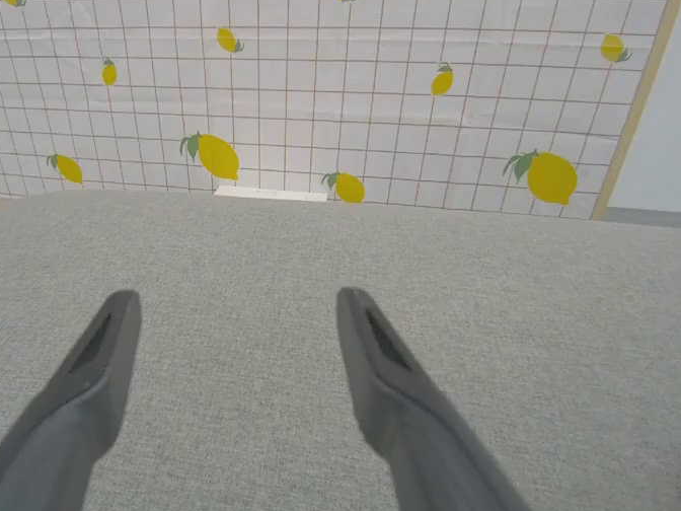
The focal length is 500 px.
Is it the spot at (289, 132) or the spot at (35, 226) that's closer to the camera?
spot at (35, 226)
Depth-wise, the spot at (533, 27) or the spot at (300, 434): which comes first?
spot at (300, 434)
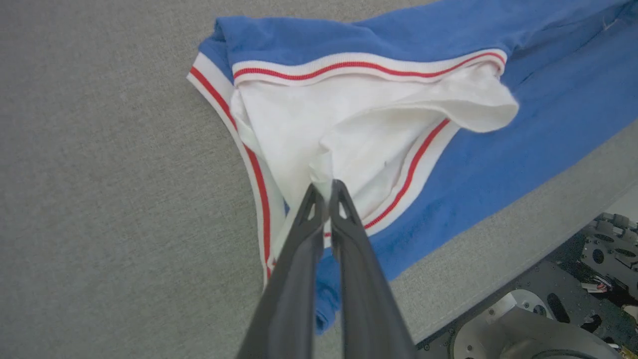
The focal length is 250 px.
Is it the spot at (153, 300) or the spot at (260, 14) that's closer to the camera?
spot at (153, 300)
